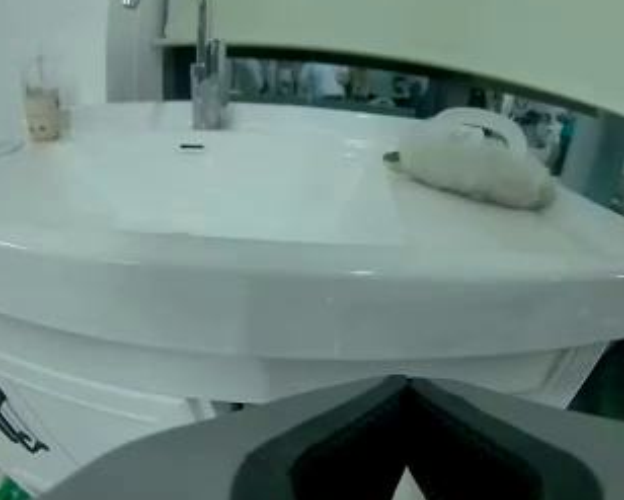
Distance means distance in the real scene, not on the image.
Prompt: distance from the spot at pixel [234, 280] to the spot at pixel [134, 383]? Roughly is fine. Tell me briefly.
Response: My estimate is 7 inches.

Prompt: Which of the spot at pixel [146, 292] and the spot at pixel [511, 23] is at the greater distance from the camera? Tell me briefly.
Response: The spot at pixel [511, 23] is the farther one.

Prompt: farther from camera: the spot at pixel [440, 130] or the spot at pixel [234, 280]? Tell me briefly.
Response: I'd go with the spot at pixel [440, 130].

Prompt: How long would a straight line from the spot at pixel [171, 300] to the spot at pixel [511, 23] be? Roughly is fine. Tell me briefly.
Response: About 35 inches apart.

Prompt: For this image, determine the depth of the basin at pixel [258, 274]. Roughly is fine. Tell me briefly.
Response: About 5 inches.

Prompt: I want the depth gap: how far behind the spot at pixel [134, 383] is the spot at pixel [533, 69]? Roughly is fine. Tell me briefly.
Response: Around 13 inches deeper.

